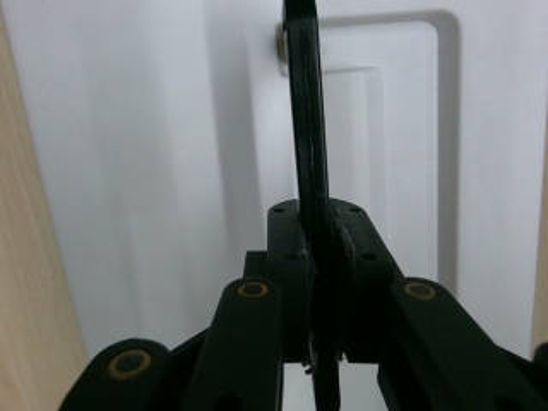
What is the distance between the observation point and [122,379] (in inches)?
2.17

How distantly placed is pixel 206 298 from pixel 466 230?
0.212 meters

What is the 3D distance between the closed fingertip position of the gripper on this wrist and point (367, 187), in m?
0.177

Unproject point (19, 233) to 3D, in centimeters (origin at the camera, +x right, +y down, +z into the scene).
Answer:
(-18.7, 2.1, 27.5)

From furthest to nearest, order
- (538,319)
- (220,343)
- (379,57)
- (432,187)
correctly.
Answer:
(538,319)
(432,187)
(379,57)
(220,343)

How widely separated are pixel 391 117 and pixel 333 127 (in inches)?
1.72

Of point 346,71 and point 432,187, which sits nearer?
point 346,71

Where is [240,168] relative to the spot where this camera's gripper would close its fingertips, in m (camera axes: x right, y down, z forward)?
(-0.036, -0.034, 0.157)

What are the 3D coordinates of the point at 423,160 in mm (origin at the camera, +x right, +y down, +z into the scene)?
(113, -34, 277)

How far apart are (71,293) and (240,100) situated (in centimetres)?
19.5

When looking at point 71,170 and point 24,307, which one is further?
point 24,307

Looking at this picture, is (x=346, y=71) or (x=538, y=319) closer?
(x=346, y=71)

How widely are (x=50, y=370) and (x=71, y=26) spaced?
0.854 ft

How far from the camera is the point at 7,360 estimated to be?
29.7 cm

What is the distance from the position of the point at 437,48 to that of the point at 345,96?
7.3cm

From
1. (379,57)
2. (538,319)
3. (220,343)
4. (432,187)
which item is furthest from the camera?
(538,319)

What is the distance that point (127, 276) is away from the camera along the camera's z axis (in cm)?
28.5

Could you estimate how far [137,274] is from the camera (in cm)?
28.5

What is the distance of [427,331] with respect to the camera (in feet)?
0.200

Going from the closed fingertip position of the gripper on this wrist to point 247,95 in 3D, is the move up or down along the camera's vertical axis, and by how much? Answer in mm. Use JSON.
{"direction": "up", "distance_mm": 84}

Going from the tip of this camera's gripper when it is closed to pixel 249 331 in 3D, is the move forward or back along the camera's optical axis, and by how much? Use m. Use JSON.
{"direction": "back", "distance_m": 0.052}

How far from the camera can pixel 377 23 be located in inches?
10.01

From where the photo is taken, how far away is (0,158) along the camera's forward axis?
26.2 cm

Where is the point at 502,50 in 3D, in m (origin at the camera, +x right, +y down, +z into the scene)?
(0.164, -0.111, 0.261)

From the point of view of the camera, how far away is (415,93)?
26.6 cm

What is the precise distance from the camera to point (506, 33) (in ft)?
0.850

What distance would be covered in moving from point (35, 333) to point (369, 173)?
0.287m
